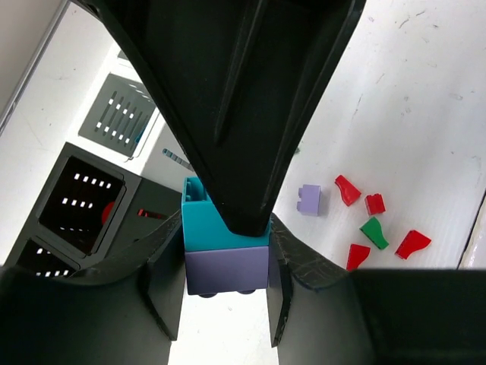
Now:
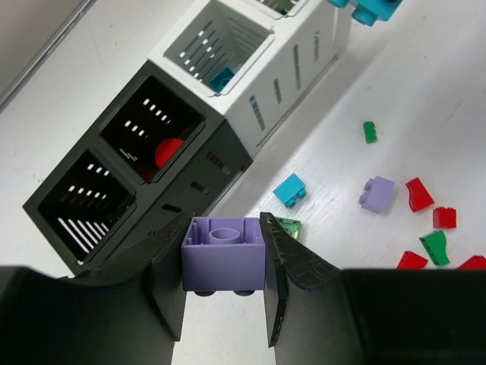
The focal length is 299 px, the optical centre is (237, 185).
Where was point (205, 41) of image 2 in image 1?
[118, 106]
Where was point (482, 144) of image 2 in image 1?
[388, 128]
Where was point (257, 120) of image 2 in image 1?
[179, 164]
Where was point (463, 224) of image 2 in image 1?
[392, 206]
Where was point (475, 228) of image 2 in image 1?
[404, 205]
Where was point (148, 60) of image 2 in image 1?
[66, 142]
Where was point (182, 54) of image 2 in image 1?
[99, 124]
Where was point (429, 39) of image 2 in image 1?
hidden
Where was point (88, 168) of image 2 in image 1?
[38, 252]
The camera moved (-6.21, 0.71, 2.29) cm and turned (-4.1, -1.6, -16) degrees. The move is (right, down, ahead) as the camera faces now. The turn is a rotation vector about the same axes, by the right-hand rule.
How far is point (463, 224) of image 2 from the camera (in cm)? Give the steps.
In image 1: (392, 206)
Lens distortion: small
Corrected for the turn = (392, 206) rotated by (4.1, 1.6, 16) degrees = (392, 228)
Shift in x = 392 - 463 = -71 px
Pixels from centre = 392 - 237 = 155 px
Depth = (focal length · move right - pixels from centre · move ahead) / shift = (299 · (-6.21) - 155 · 2.29) / (-71) = (-1856.79 - 354.95) / (-71) = -2211.74 / (-71) = 31.2 cm
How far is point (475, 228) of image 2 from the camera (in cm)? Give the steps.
In image 1: (404, 205)
Lens distortion: small
Corrected for the turn = (404, 205) rotated by (4.1, 1.6, 16) degrees = (404, 231)
Shift in x = 404 - 475 = -71 px
Pixels from centre = 404 - 237 = 167 px
Depth = (focal length · move right - pixels from centre · move ahead) / shift = (299 · (-6.21) - 167 · 2.29) / (-71) = (-1856.79 - 382.43) / (-71) = -2239.22 / (-71) = 31.5 cm
